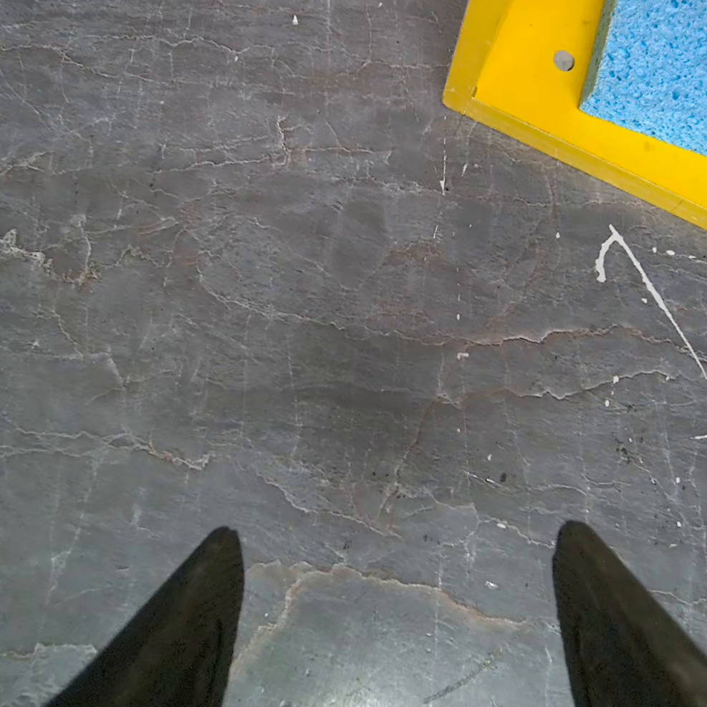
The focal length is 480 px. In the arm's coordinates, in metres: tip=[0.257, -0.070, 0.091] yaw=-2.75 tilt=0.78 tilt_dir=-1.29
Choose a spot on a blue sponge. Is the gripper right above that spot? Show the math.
Blue sponge: pixel (685, 53)
Where the gripper would land: (372, 513)
Error right in the picture ≈ 0.129 m
Error up in the picture ≈ 0.169 m
Picture right, in the arm's axes = (cos(yaw), sin(yaw)) = (cos(-2.75), sin(-2.75)) = (-0.924, -0.382)
Picture up, in the arm's axes = (-sin(yaw), cos(yaw)) = (0.382, -0.924)
Move = error right × picture right + error up × picture up = 0.129 × (-0.924, -0.382) + 0.169 × (0.382, -0.924) = (-0.055, -0.205) m
Target = tip + move = (0.257, -0.070) + (-0.055, -0.205) = (0.202, -0.275) m
Distance to move = √((-0.055)² + (-0.205)²) = 0.212 m
Lined up (within 0.02 m)? 0.212 ≥ 0.02, so no
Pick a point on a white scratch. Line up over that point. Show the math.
White scratch: pixel (613, 238)
Where the gripper would land: (372, 513)
Error right in the picture ≈ 0.103 m
Error up in the picture ≈ 0.101 m
Picture right, in the arm's axes = (cos(yaw), sin(yaw)) = (cos(-2.75), sin(-2.75)) = (-0.924, -0.382)
Picture up, in the arm's axes = (-sin(yaw), cos(yaw)) = (0.382, -0.924)
Move = error right × picture right + error up × picture up = 0.103 × (-0.924, -0.382) + 0.101 × (0.382, -0.924) = (-0.057, -0.133) m
Target = tip + move = (0.257, -0.070) + (-0.057, -0.133) = (0.200, -0.203) m
Distance to move = √((-0.057)² + (-0.133)²) = 0.145 m
Lined up before moving (within 0.02 m)? 0.145 ≥ 0.02, so no
